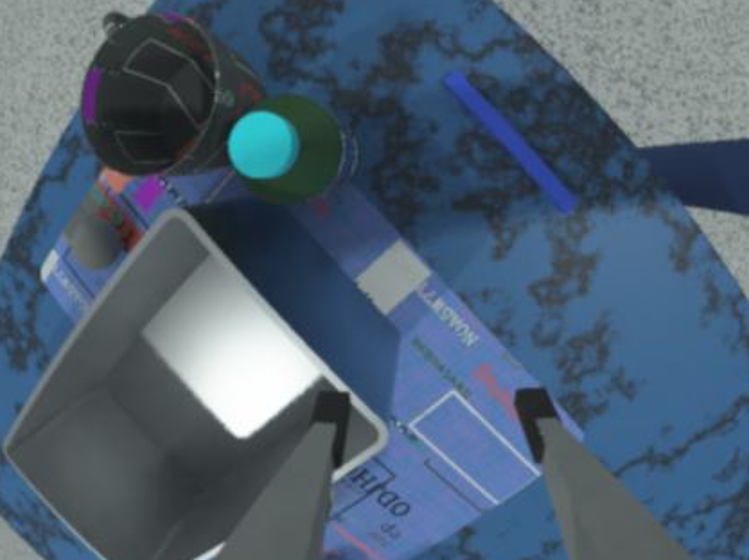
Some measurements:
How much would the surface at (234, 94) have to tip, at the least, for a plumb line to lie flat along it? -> 1 deg
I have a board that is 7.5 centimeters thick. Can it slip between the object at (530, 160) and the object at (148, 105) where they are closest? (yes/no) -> Yes
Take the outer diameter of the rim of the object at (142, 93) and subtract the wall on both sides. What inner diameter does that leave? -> 9.5 centimeters
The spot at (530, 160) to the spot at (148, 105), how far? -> 27.8 centimeters
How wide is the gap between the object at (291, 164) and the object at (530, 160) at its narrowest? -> 7.1 centimeters
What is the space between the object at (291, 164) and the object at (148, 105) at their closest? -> 1.2 centimeters
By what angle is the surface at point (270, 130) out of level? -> 0 deg
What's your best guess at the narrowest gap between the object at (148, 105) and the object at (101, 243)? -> 7.2 centimeters
